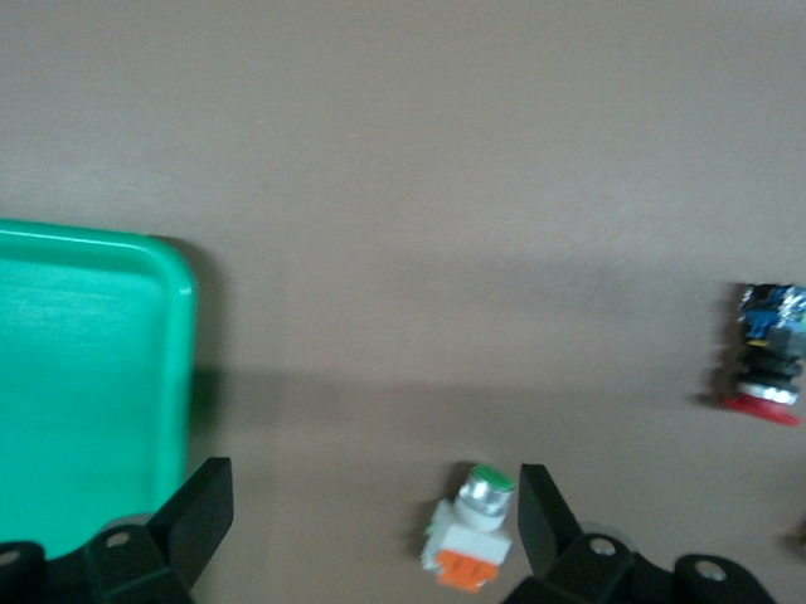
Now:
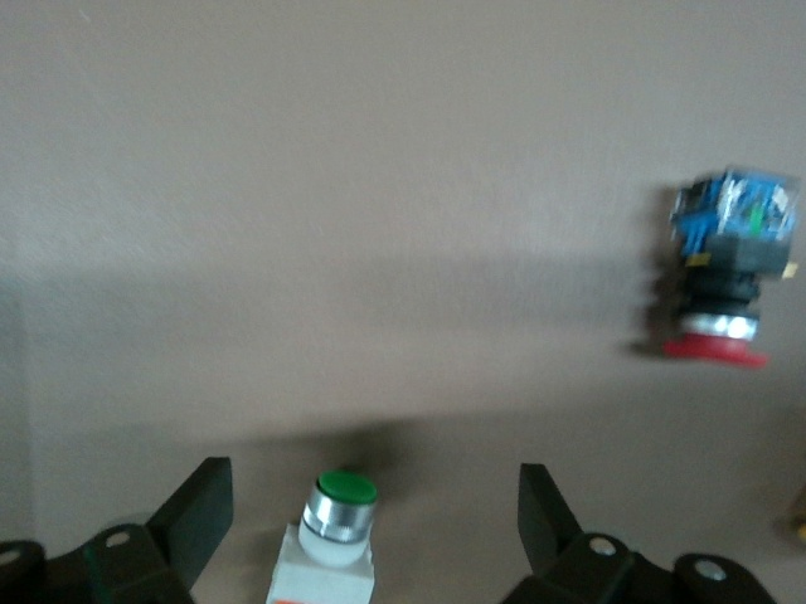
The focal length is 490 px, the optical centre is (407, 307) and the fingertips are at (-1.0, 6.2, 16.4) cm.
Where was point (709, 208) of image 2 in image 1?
[773, 307]
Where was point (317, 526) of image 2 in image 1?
[471, 502]
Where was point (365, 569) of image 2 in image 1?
[501, 535]
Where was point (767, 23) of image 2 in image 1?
out of view
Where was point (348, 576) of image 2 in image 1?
[492, 539]
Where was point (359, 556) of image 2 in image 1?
[498, 526]
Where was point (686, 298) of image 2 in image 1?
[745, 368]
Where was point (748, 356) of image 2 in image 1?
[787, 418]
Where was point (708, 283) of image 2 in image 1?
[765, 361]
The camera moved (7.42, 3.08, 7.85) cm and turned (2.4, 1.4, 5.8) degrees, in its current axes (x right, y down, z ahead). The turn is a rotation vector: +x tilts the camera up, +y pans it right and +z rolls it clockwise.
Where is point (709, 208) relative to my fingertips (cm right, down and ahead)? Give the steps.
Match in image 1: (773, 307)
Lens distortion: small
Corrected for the turn = (773, 307) rotated by (-2.4, -1.4, -5.8) degrees = (754, 292)
Disparity in y = 292 − 208 = 84 px
Pixels from centre = 292 − 307 = -15 px
Depth = (focal length × move down − pixels from centre × move ahead) / disparity = (490 × 3.08 − (-15) × 7.85) / 84 = (1509.2 − (-117.75)) / 84 = 1626.95 / 84 = 19.4 cm
Right of the camera ≈ 12.1 cm
Down from the camera ≈ -4.0 cm
From the fingertips = (right, down, depth) − fingertips = (12.1, -4.0, 19.4) − (-1.0, 6.2, 16.4) = (13.1, -10.2, 3.0) cm
Between the fingers? no
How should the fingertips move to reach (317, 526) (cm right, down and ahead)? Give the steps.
Match in image 1: (471, 502)
Lens distortion: small
Corrected for the turn = (471, 502) rotated by (-2.4, -1.4, -5.8) degrees = (481, 518)
Disparity in x = 481 − 317 = 164 px
Pixels from centre = 481 − 407 = 74 px
Depth = (focal length × move right − pixels from centre × move ahead) / disparity = (490 × 7.42 − 74 × 7.85) / 164 = (3635.8 − 580.9) / 164 = 3054.9 / 164 = 18.6 cm
Right of the camera = (x − centre x) × depth / focal length = (317 − 407) × 18.6 / 490 = -3.4 cm
Down from the camera = (y − centre y) × depth / focal length = (526 − 307) × 18.6 / 490 = 8.3 cm
From the fingertips = (right, down, depth) − fingertips = (-3.4, 8.3, 18.6) − (-1.0, 6.2, 16.4) = (-2.4, 2.1, 2.2) cm
Between the fingers? no
